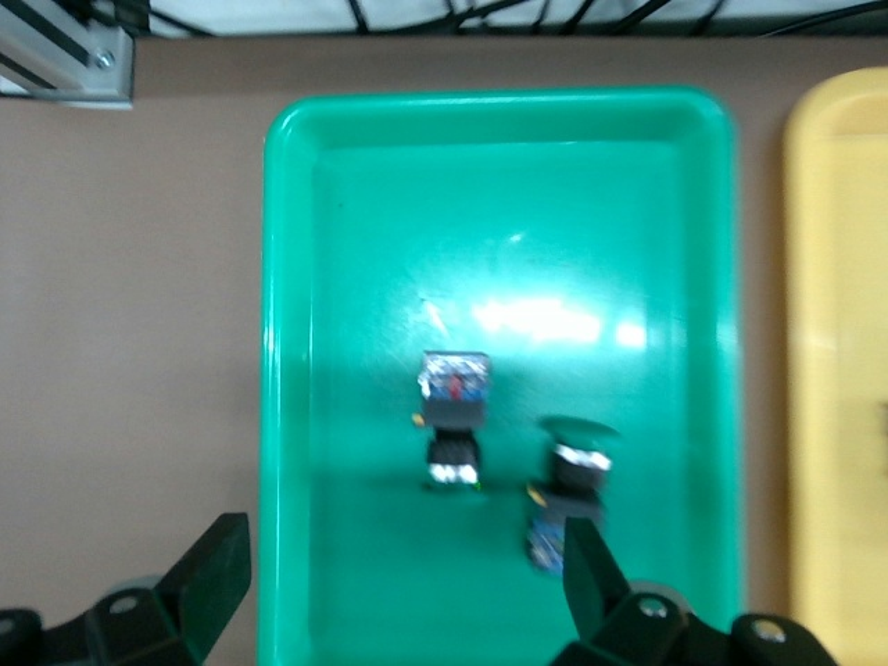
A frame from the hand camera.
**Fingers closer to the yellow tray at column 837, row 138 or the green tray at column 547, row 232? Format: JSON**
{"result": "green tray"}

